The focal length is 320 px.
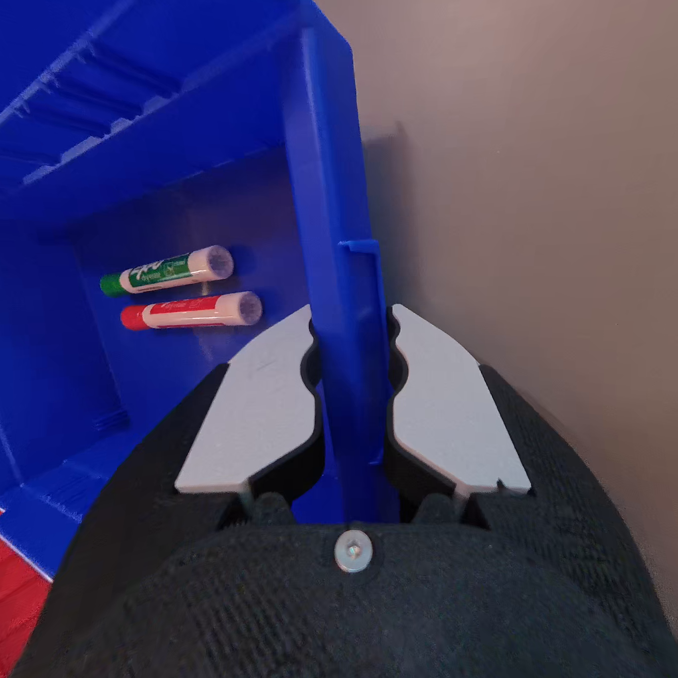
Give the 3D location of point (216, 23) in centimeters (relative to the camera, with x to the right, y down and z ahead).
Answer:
(-3.2, -8.4, 8.5)

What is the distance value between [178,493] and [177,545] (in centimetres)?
1.0

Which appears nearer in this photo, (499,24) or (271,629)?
(271,629)

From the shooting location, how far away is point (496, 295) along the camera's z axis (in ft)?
0.405

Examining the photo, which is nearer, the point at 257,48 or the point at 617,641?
the point at 617,641

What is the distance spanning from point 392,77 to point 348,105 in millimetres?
40

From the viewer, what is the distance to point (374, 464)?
4.67 inches

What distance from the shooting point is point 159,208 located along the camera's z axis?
0.682ft

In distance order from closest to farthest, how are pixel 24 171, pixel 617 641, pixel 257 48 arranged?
pixel 617 641, pixel 257 48, pixel 24 171

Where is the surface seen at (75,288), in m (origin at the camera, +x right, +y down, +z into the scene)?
(-0.220, -0.044, 0.282)

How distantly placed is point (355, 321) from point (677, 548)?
0.146 meters

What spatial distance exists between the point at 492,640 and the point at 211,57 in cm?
14.7

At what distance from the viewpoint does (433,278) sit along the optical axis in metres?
0.134

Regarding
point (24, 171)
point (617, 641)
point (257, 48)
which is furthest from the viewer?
point (24, 171)

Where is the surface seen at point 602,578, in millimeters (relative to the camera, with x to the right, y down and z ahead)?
(42, 37, 49)

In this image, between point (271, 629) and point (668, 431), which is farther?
point (668, 431)

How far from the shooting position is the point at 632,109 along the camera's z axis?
90mm

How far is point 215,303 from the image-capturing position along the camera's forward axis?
0.180 m

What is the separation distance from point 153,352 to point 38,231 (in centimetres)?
12.9

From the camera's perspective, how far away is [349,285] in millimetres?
101

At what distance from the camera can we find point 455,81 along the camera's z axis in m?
0.111

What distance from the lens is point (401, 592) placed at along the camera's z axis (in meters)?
0.046

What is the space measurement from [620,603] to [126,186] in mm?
259
